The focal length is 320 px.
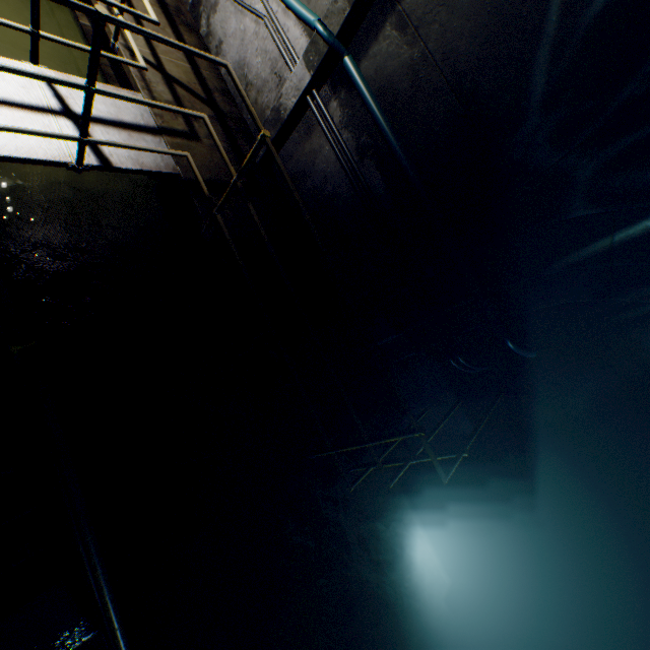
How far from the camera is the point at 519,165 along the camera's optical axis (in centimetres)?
255

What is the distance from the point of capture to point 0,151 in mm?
2467

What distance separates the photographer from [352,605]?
3.75 m

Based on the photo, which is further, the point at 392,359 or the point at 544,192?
the point at 392,359

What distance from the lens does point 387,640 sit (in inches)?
145

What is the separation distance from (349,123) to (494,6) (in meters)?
1.56

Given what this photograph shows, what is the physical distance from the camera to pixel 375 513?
14.7 feet

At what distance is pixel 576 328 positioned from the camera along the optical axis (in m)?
2.99

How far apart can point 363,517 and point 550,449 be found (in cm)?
242

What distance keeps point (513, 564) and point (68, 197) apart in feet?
22.1

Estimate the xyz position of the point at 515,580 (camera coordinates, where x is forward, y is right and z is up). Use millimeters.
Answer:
(3990, 2338, -3136)

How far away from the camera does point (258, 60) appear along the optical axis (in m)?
4.18

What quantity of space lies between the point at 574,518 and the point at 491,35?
177 inches

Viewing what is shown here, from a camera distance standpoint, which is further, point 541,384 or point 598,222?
point 541,384

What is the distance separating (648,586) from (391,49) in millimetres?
5652

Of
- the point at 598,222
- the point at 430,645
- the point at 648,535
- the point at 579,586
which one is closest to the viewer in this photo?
the point at 598,222

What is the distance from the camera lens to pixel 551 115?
7.43ft

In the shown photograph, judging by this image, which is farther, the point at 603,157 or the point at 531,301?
the point at 531,301

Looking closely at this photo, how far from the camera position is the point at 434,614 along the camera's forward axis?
4160 millimetres

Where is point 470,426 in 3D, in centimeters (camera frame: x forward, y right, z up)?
(389, 174, -121)

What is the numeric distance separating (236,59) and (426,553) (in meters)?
7.31

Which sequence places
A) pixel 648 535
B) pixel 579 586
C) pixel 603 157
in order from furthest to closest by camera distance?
pixel 579 586
pixel 648 535
pixel 603 157

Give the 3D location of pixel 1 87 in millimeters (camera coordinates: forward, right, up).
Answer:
(2666, -2654, 1945)
